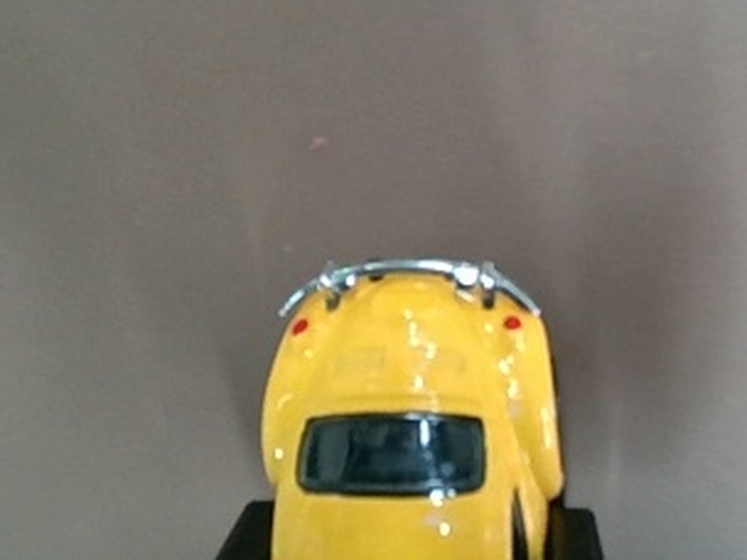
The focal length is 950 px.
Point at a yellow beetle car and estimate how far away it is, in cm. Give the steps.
Position in the image: (414, 462)
Edge pixels: (273, 530), (544, 530)
Size in pixels = 544 - 273 = 271 px
Real size ≈ 3.8 cm
Distance = focal length · real size / size in pixels = 950 · 3.8 / 271 = 13.3 cm
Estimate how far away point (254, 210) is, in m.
0.169
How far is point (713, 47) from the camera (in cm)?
15.5
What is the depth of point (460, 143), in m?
0.163
